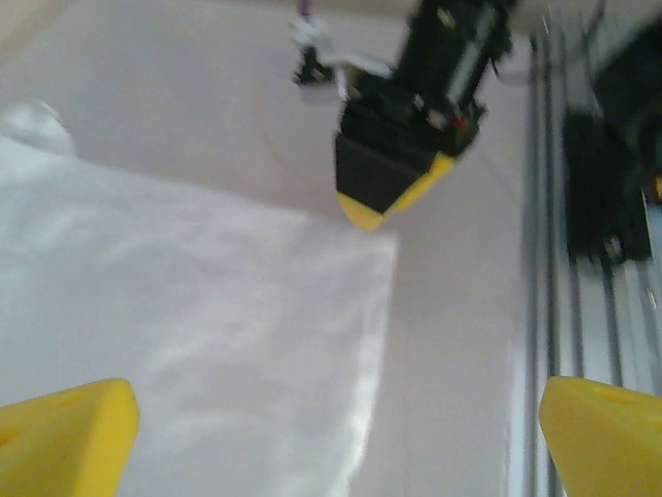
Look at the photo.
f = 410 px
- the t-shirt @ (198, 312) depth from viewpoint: 35.7 cm
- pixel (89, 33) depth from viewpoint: 58.4 cm
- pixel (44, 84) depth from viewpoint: 52.7 cm
